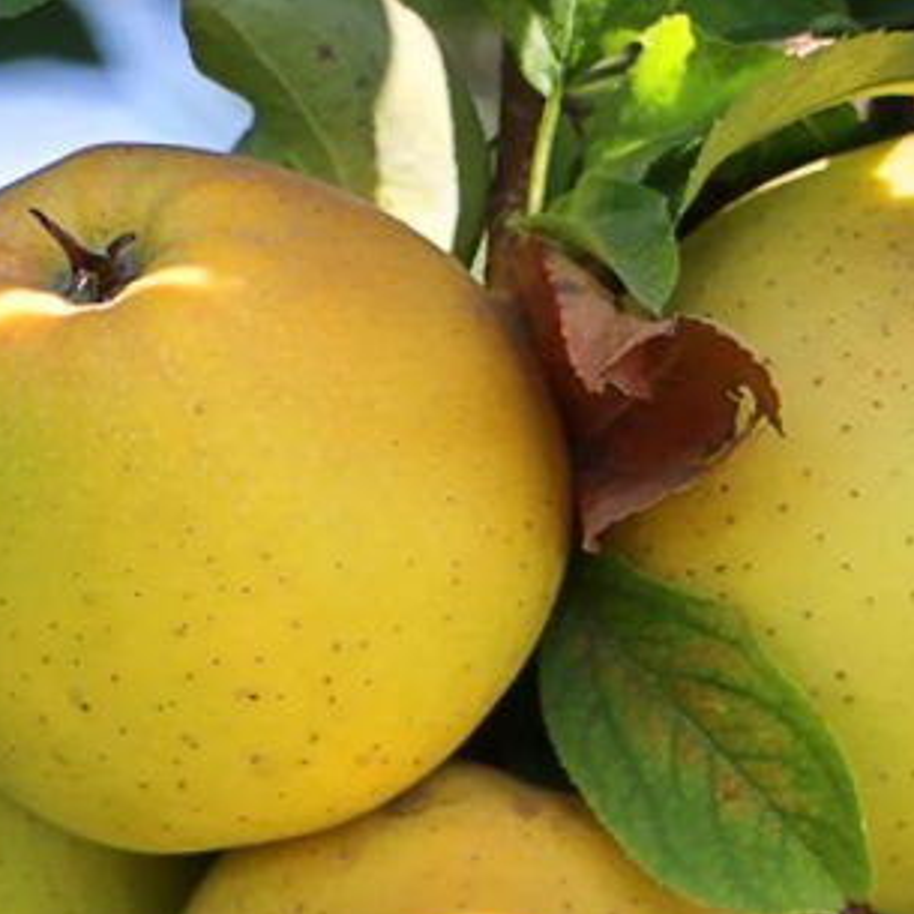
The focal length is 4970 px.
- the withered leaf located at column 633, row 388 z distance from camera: 48.0 cm
